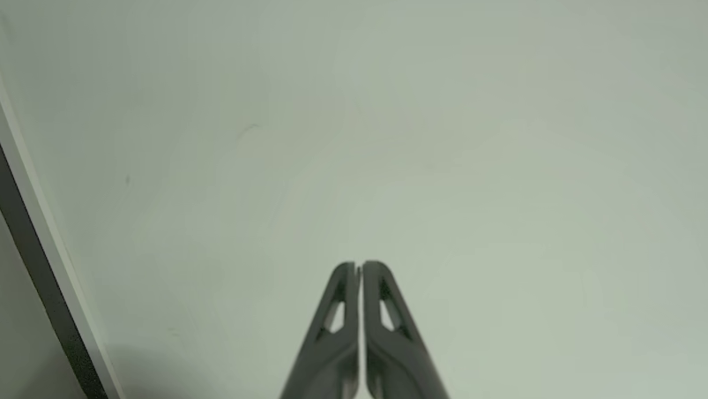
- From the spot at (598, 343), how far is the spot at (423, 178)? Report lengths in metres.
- approximately 0.447m
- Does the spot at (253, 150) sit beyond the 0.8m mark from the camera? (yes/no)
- no
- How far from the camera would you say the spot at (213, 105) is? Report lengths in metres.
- approximately 0.555m
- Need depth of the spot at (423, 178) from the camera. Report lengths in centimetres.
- approximately 60.0cm
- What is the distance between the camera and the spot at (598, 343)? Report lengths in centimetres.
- approximately 72.1cm
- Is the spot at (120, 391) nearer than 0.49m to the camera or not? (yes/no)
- no
